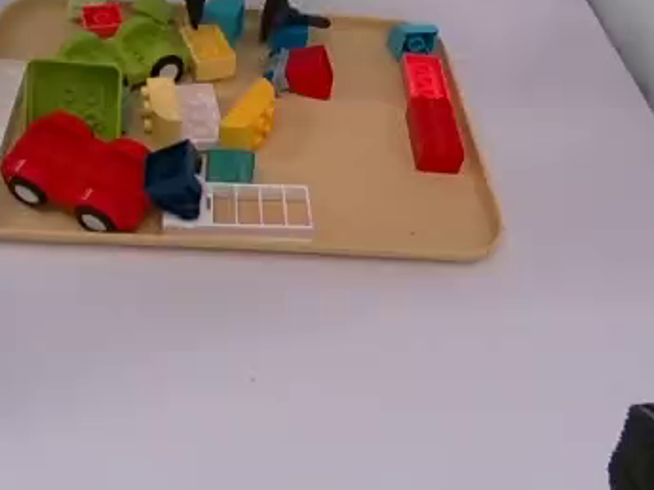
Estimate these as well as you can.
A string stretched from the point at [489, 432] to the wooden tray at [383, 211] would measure 16 cm.
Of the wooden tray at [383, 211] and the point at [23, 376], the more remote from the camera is the wooden tray at [383, 211].
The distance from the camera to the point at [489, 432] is 43 cm.
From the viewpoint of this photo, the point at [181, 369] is 42 cm away.
